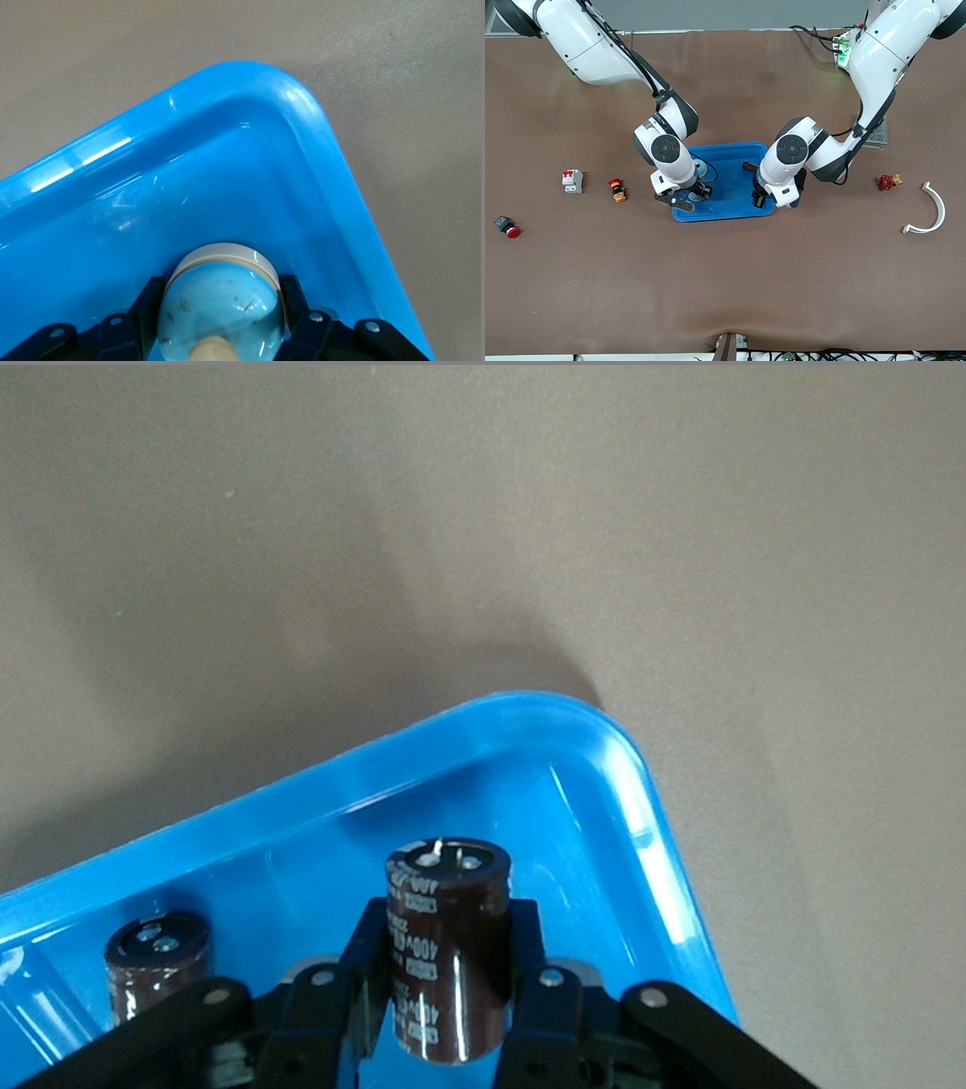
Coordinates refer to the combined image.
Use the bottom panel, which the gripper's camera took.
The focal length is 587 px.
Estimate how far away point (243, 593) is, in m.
0.171
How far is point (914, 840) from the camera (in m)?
0.196
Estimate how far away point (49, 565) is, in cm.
16.8
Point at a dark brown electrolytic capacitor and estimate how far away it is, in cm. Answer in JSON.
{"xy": [450, 946], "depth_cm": 12.9}
